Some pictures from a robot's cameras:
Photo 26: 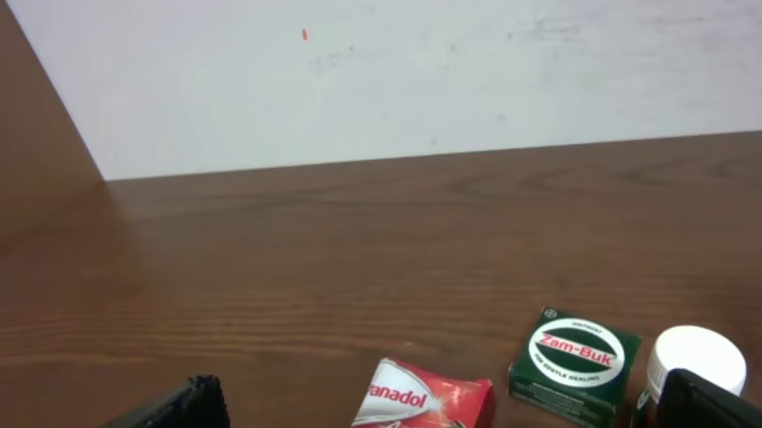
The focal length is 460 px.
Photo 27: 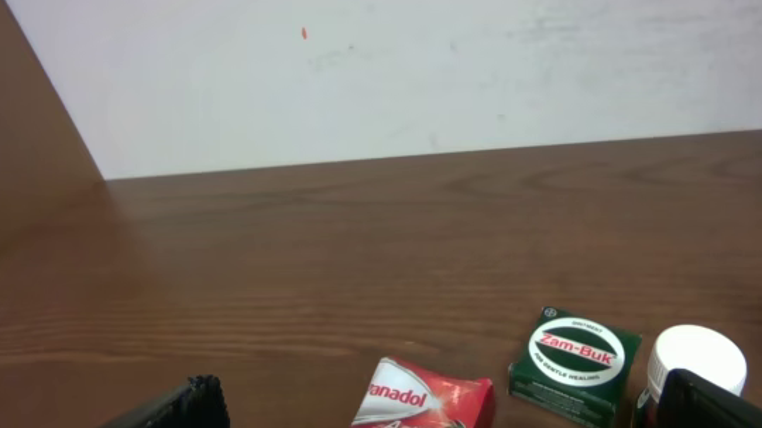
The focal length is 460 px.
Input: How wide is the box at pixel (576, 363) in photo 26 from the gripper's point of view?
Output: Looks like 6.2 cm.
